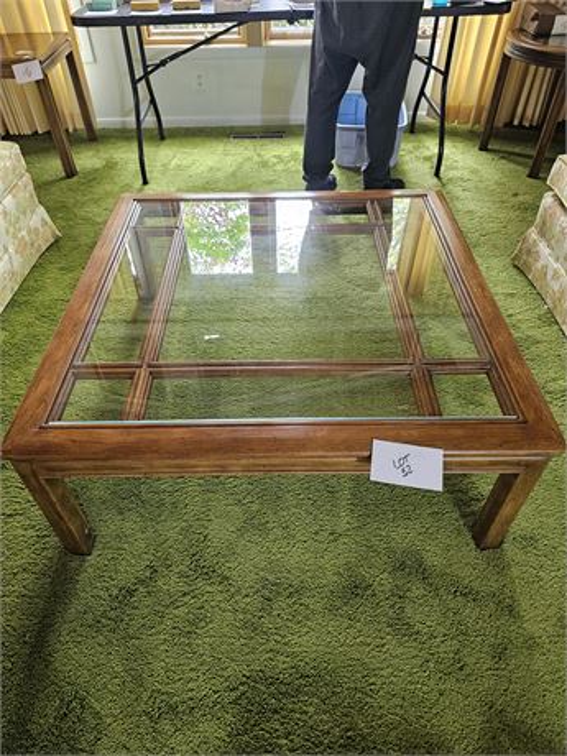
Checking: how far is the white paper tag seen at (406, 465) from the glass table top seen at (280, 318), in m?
0.68 m
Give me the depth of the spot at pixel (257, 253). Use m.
1.90 m
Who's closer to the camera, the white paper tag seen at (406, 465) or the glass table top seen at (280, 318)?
The white paper tag
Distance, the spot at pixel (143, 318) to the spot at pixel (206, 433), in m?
0.50 m
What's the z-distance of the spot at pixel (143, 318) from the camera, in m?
1.70 m
